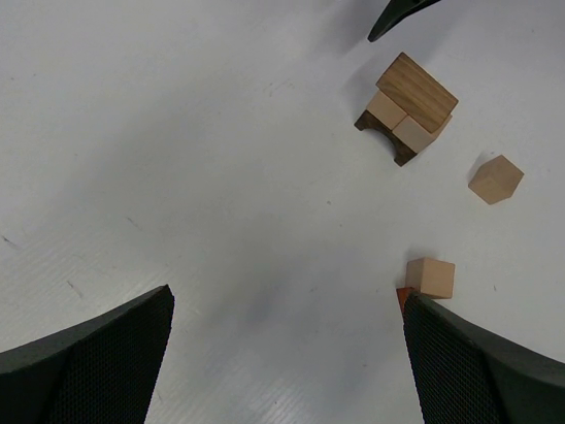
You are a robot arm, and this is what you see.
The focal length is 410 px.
If the wrist turned the camera away from the cube at x=430, y=276, would it be turning left or right?
A. right
B. left
B.
Scanning this photo from bottom to top, which do you reach first, the cube at x=430, y=276 or the wood block tower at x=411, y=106?
A. the cube
B. the wood block tower
A.
If I push the wood block tower from its right side, will it move away from the centre or toward the centre of the photo?
A. away from the centre
B. toward the centre
B.
